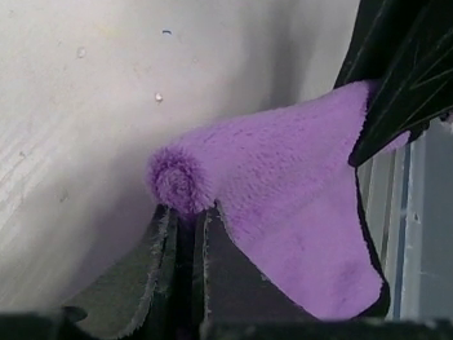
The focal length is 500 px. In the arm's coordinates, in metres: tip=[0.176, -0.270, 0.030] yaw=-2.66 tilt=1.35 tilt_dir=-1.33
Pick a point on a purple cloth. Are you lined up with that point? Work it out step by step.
Purple cloth: pixel (279, 175)
Where the gripper would land if lowered straight down: (133, 221)
Gap right in the image ~ 0.026 m
Gap up in the image ~ 0.013 m
Image right, in the arm's axes = (cos(yaw), sin(yaw)) = (cos(-2.66), sin(-2.66)) = (-0.886, -0.463)
Image up, in the arm's axes = (-sin(yaw), cos(yaw)) = (0.463, -0.886)
Move = gap right * image right + gap up * image up = 0.026 * (-0.886, -0.463) + 0.013 * (0.463, -0.886) = (-0.017, -0.024) m
Target = tip + move = (0.176, -0.270) + (-0.017, -0.024) = (0.159, -0.294) m
Distance to move = sqrt((-0.017)**2 + (-0.024)**2) = 0.029 m
Lined up (within 0.02 m)? 0.029 >= 0.02, so no
